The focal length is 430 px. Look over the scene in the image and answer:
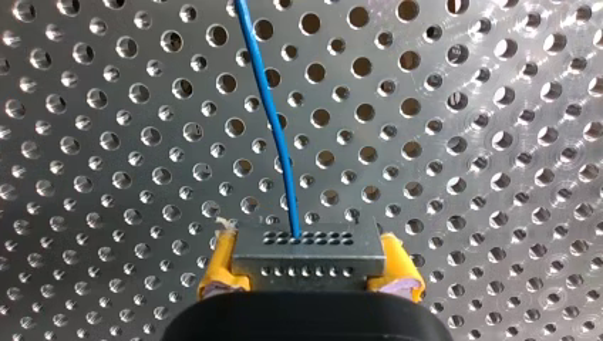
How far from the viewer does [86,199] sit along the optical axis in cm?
21.5

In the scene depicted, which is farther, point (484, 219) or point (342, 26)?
point (484, 219)

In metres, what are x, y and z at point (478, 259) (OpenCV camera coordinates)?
(0.089, 0.039, 0.218)

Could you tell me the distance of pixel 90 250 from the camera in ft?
0.74

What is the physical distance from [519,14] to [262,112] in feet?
0.38

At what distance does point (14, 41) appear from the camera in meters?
0.19

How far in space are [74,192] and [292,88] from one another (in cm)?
12.1

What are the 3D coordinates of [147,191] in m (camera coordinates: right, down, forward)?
(-0.077, 0.004, 0.212)

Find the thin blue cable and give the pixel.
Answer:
(275,120)

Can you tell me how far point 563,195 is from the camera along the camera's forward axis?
0.674ft

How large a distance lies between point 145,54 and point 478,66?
0.14 meters

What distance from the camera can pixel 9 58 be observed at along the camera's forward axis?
19.1cm

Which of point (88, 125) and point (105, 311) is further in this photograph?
point (105, 311)

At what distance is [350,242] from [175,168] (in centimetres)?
11.7

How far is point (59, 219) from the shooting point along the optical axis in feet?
0.73

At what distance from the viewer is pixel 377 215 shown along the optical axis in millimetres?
212

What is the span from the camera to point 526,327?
0.23 metres

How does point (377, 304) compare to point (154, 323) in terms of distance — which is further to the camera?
point (154, 323)

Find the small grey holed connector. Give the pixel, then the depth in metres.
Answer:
[306, 246], 0.118 metres
